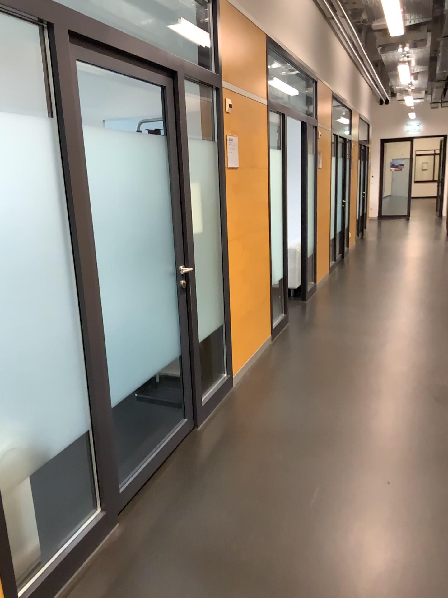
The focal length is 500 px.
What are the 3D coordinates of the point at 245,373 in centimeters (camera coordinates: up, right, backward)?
(-65, 18, -397)

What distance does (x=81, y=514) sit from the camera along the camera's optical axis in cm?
231

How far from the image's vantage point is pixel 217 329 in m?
3.49

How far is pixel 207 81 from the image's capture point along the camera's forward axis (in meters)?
3.03

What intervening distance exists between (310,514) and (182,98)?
226cm

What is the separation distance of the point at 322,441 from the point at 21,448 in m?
1.74

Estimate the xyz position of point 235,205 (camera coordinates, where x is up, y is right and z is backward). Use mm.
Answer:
(632, 92, -3629)

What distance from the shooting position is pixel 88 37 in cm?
200

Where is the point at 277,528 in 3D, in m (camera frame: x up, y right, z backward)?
(-1.03, 0.24, -2.19)

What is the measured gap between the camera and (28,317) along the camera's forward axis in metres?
1.72

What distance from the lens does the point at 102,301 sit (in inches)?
85.0

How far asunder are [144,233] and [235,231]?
1267mm

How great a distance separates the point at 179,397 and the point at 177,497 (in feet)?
3.50

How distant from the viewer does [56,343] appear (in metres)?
1.88

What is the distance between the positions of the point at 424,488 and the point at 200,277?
1.72 m

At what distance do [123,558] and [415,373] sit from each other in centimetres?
258

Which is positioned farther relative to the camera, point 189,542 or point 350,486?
point 350,486

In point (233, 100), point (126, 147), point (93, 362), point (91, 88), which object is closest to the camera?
point (93, 362)

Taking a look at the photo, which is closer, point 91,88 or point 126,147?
point 126,147

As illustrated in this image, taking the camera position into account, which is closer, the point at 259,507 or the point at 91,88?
the point at 259,507

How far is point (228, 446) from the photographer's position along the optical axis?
2.88m

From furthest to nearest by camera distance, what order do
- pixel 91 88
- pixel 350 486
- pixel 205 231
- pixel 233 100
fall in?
pixel 91 88, pixel 233 100, pixel 205 231, pixel 350 486

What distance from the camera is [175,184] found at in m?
2.73
